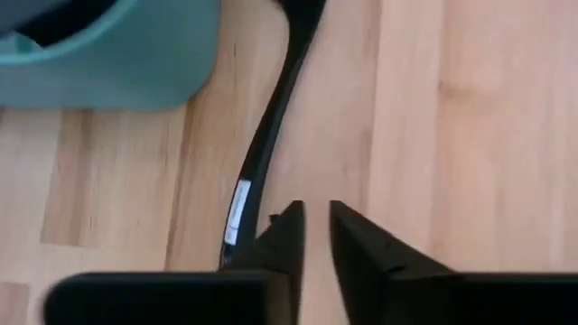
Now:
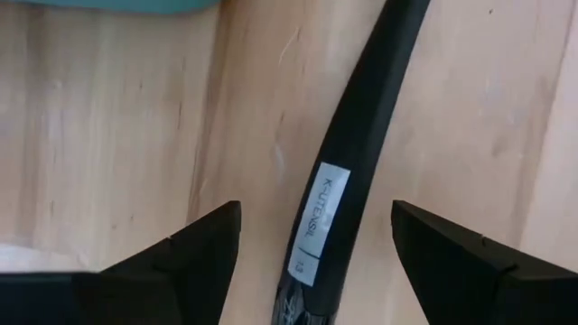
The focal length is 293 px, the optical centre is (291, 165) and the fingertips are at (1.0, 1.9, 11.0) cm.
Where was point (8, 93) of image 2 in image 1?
[69, 157]
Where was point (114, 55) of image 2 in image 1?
[129, 133]
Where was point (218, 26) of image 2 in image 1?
[186, 114]
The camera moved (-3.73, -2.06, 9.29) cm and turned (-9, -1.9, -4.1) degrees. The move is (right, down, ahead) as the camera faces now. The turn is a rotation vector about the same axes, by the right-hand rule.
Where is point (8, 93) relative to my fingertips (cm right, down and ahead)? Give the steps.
In image 1: (69, 157)
Lens distortion: small
Corrected for the turn = (69, 157) rotated by (9, 1.9, 4.1) degrees = (82, 96)
Disparity in x = 82 - 8 = 74 px
Pixels from centre = 82 - 291 = -209 px
Depth = (focal length · move right - pixels from centre · move ahead) / disparity = (293 · (-3.73) - (-209) · 9.29) / 74 = (-1092.89 - (-1941.61)) / 74 = 848.72 / 74 = 11.5 cm
Right of the camera = (x - centre x) · depth / focal length = (8 - 291) · 11.5 / 293 = -11.1 cm
Down from the camera = (y - centre y) · depth / focal length = (93 - 165) · 11.5 / 293 = -2.8 cm
From the fingertips = (right, down, depth) - fingertips = (-11.1, -2.8, 11.5) - (1.0, 1.9, 11.0) = (-12.1, -4.7, 0.5) cm
Between the fingers? no
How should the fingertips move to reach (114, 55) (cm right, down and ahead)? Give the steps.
In image 1: (129, 133)
Lens distortion: small
Corrected for the turn = (129, 133) rotated by (9, 1.9, 4.1) degrees = (141, 75)
Disparity in x = 141 - 114 = 27 px
Pixels from centre = 141 - 291 = -150 px
Depth = (focal length · move right - pixels from centre · move ahead) / disparity = (293 · (-3.73) - (-150) · 9.29) / 27 = (-1092.89 - (-1393.5)) / 27 = 300.61 / 27 = 11.1 cm
Right of the camera = (x - centre x) · depth / focal length = (114 - 291) · 11.1 / 293 = -6.7 cm
Down from the camera = (y - centre y) · depth / focal length = (55 - 165) · 11.1 / 293 = -4.2 cm
From the fingertips = (right, down, depth) - fingertips = (-6.7, -4.2, 11.1) - (1.0, 1.9, 11.0) = (-7.7, -6.1, 0.1) cm
Between the fingers? no
